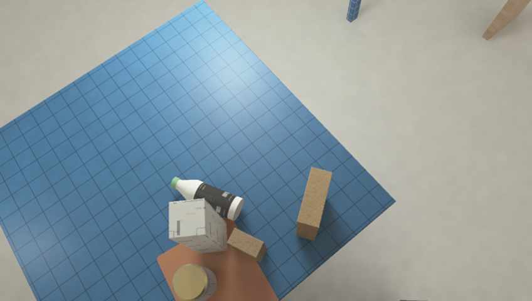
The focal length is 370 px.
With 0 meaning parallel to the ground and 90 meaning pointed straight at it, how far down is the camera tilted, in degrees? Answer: 68 degrees
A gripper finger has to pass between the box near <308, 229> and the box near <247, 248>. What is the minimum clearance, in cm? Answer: 8 cm
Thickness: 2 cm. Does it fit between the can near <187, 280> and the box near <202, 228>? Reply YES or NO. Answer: YES
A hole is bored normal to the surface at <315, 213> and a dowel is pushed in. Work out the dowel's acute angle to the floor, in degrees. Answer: 90 degrees
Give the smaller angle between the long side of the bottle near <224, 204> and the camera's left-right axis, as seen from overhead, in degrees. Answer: 23 degrees
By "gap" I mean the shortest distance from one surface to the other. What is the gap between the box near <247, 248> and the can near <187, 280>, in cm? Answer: 7 cm
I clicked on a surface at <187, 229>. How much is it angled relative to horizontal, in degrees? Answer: 0 degrees
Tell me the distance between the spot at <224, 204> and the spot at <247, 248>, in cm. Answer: 13 cm
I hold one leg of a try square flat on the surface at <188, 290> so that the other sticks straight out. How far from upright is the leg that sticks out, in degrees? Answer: 0 degrees
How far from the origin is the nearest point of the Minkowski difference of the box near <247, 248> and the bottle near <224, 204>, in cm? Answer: 3 cm
